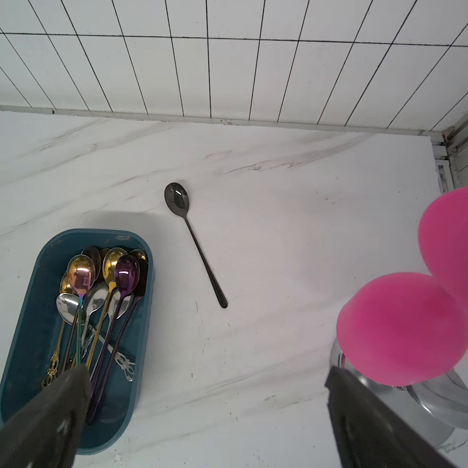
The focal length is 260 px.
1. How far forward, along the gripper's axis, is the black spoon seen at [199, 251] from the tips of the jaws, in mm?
about 300 millimeters
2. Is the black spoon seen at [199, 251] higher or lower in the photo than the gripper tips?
higher
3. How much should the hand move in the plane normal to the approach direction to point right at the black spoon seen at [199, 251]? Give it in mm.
left by 14 millimeters and down by 122 millimeters
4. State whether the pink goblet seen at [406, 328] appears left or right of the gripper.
right
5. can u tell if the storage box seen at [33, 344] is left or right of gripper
left
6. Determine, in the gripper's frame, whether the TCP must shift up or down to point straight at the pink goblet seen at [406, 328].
down
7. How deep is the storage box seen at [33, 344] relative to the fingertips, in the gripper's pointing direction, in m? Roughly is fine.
about 0.19 meters
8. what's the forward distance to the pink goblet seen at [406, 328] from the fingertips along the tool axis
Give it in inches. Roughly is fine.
about 3 inches
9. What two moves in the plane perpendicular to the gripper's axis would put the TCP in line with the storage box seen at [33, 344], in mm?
left by 234 millimeters and down by 192 millimeters
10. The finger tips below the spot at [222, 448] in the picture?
no
